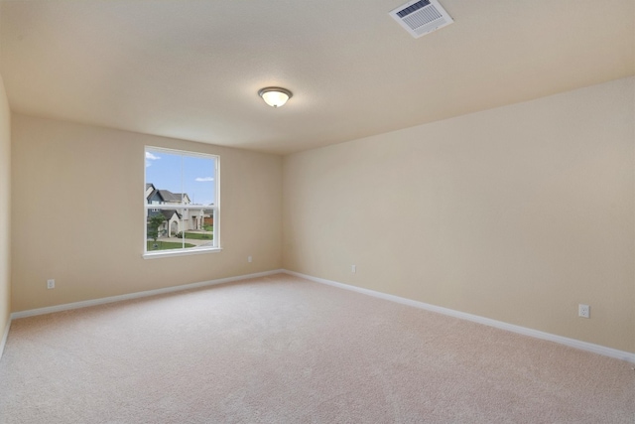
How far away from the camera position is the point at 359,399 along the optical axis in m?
2.05

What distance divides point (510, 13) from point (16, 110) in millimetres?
4901

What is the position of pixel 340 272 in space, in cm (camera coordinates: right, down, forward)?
(39, 103, 507)

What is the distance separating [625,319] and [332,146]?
410cm

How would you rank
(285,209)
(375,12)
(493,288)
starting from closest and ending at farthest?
1. (375,12)
2. (493,288)
3. (285,209)

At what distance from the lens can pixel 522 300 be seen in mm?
3186

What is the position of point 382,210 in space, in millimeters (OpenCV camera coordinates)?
(971, -30, 4477)

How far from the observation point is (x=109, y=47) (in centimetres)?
212

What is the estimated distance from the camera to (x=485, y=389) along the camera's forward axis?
2172mm

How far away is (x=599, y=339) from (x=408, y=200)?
236 cm

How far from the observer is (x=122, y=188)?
4305 millimetres

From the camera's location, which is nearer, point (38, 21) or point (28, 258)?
point (38, 21)

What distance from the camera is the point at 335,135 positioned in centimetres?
457

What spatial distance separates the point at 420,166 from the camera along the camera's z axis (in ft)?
13.3

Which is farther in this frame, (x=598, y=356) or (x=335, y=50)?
(x=598, y=356)

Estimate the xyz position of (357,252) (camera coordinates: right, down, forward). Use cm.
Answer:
(65, 65, 481)

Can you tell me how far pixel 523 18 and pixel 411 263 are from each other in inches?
117

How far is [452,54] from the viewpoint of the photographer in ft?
7.34

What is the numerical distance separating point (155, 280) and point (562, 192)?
5316mm

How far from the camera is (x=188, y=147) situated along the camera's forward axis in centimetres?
490

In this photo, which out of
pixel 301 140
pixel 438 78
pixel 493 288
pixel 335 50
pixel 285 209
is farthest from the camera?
pixel 285 209

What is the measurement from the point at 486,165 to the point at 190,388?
11.9ft
